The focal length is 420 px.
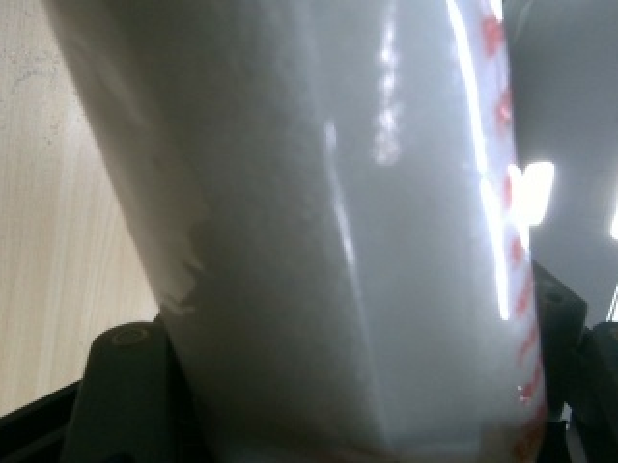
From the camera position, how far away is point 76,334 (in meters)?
0.280

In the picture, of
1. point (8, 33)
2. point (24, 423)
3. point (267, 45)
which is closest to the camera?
point (267, 45)

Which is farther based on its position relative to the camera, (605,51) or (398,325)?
(605,51)

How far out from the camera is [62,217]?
0.249m

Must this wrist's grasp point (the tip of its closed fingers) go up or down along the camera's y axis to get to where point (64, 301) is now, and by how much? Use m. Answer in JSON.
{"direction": "down", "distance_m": 0.038}

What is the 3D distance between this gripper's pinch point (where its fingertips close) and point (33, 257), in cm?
20.5

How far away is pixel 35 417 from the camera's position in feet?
0.219

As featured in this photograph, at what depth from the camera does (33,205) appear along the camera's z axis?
228 mm

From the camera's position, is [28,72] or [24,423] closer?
[24,423]

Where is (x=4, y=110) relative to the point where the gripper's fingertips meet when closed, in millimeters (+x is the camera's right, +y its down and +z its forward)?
(-154, -63, 86)

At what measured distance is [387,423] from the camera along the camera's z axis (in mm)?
60

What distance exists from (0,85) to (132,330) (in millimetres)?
183

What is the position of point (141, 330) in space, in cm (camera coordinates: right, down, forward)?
(-2.9, 1.7, 7.3)

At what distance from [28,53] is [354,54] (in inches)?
8.63

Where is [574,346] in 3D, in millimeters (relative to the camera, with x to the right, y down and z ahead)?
(46, 20, 72)

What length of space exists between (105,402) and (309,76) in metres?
0.051

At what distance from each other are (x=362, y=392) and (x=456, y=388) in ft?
0.047

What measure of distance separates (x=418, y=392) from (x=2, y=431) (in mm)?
62

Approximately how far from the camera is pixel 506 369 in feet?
0.205

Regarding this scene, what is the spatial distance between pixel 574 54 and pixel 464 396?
2.160m

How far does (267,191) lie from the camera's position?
0.167 feet

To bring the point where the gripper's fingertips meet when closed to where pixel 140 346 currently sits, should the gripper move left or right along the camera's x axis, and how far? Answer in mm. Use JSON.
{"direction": "left", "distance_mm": 38}

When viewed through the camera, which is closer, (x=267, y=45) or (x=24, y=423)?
(x=267, y=45)

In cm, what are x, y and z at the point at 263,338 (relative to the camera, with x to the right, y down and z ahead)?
(-0.6, 1.5, 5.7)

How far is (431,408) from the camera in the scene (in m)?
0.061

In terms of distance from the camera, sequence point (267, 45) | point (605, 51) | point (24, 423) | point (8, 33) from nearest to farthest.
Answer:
point (267, 45), point (24, 423), point (8, 33), point (605, 51)

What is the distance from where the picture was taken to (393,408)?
60 mm
